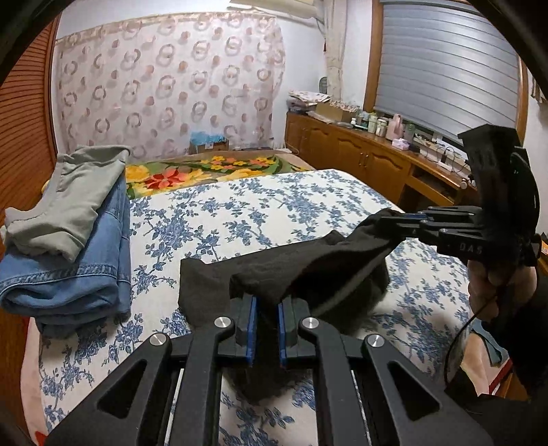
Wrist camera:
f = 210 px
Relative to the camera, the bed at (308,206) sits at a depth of 14.5 inches.
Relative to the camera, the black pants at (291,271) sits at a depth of 4.3 inches.
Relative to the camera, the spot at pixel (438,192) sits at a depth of 36.7 inches.
